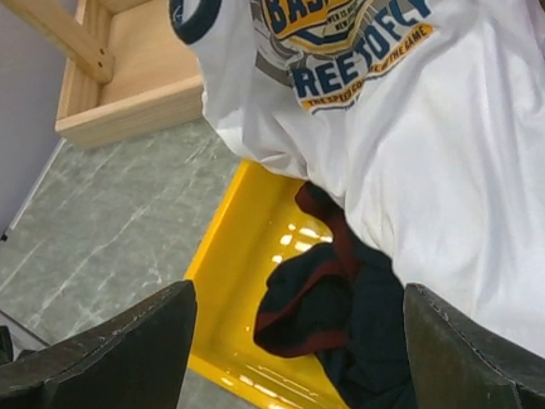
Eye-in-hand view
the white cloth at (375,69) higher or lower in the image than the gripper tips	higher
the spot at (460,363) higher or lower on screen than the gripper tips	lower
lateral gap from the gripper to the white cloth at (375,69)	right by 0.052 m
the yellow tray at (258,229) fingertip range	0.336 m
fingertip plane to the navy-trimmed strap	0.239 m
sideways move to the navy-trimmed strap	left by 0.080 m
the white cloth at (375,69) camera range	0.390 m
